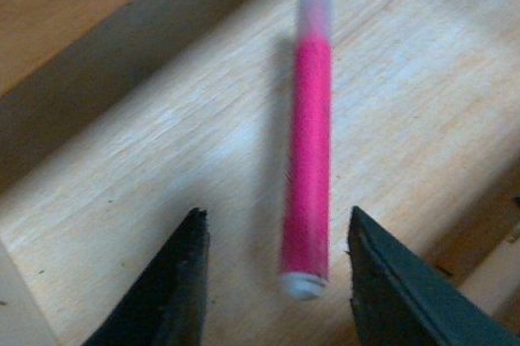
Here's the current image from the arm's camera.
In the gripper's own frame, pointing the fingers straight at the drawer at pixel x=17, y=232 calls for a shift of 12 centimeters to the left and 9 centimeters down.
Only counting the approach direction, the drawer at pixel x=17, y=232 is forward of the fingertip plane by 10 centimeters.
